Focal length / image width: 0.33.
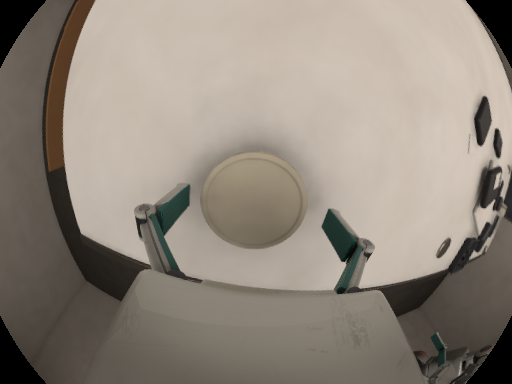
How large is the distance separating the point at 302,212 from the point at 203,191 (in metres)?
0.094

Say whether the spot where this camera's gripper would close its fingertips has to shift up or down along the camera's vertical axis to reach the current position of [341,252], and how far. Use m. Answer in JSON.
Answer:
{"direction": "down", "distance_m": 0.038}

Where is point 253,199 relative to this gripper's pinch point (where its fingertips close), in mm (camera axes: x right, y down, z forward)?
(-6, -9, -18)

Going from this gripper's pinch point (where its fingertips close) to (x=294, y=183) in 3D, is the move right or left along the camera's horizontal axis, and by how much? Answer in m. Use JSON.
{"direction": "right", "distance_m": 0.030}

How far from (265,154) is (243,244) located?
0.308ft

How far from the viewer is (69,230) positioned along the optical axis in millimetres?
1175

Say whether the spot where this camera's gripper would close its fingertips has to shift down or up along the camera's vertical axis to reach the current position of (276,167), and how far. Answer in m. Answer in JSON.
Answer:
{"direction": "up", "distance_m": 0.036}

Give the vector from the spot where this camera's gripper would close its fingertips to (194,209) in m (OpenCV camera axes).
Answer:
(-0.087, 0.009, 0.051)

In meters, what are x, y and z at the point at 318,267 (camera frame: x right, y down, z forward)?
(0.108, 0.130, 0.262)

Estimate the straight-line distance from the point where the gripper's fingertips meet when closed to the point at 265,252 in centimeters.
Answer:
10.8

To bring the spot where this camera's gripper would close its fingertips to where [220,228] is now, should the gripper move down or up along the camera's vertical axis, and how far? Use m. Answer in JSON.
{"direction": "down", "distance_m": 0.021}

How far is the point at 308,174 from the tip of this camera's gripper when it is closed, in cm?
7.8

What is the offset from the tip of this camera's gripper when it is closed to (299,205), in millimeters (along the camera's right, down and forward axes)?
(37, -3, -16)

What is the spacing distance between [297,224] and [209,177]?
9.4 cm

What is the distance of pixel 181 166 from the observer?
20.1 centimetres

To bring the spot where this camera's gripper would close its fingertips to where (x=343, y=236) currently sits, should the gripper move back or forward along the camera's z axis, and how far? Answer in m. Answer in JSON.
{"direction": "back", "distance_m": 0.038}

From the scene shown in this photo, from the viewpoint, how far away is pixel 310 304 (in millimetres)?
45

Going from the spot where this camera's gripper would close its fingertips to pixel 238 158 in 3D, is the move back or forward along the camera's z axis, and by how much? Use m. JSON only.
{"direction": "back", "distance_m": 0.033}

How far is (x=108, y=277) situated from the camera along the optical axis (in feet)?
4.622

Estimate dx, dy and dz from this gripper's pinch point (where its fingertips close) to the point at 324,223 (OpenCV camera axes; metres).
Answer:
(0.070, 0.019, 0.000)
